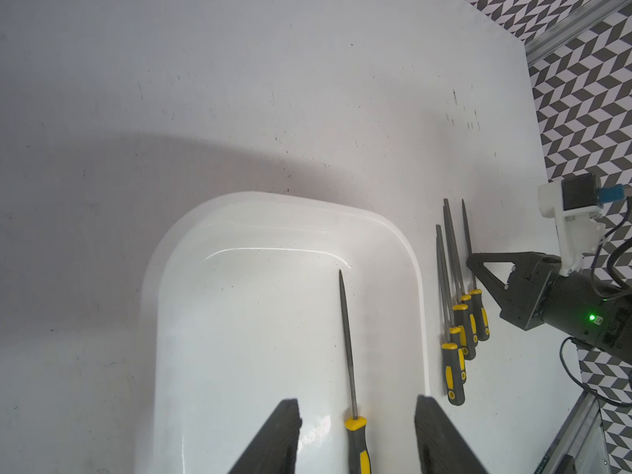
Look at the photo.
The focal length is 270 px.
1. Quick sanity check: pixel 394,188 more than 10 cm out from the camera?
Yes.
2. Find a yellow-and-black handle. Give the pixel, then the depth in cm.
358,449, 21.4 cm
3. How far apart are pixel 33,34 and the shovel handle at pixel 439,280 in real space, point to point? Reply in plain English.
There isn't a shovel handle in this view.
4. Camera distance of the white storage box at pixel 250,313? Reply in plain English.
Around 20.0 cm.
